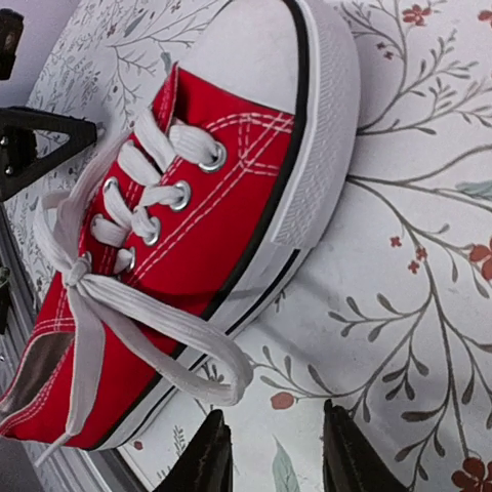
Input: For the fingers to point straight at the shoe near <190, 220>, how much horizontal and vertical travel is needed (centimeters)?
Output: 2.6 centimeters left / 5.0 centimeters up.
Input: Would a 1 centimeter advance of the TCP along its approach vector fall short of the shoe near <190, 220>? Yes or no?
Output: Yes.
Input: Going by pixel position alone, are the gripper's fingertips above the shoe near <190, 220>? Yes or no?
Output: No.
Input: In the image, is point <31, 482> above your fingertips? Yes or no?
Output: No.
